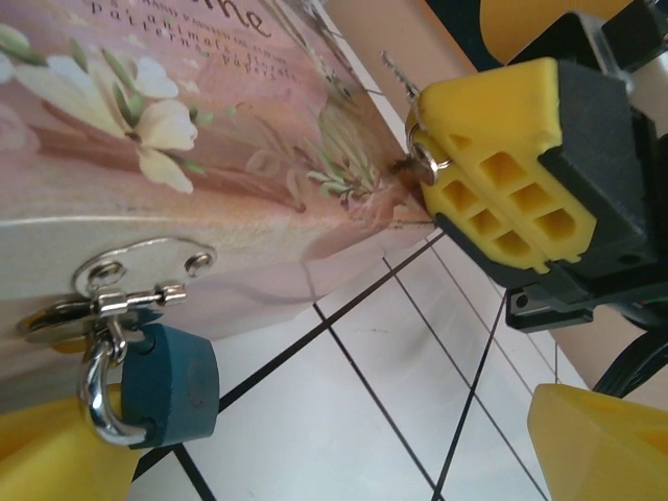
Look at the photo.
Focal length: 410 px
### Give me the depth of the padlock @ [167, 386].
8.0 cm

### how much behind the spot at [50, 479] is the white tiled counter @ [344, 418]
12.0 cm

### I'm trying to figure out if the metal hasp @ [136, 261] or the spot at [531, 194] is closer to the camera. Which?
the metal hasp @ [136, 261]

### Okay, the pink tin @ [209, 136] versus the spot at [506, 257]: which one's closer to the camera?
the pink tin @ [209, 136]

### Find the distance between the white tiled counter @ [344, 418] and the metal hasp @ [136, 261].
14.7 cm

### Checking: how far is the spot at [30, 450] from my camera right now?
6.4 cm

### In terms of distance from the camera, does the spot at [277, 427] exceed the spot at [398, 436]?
no

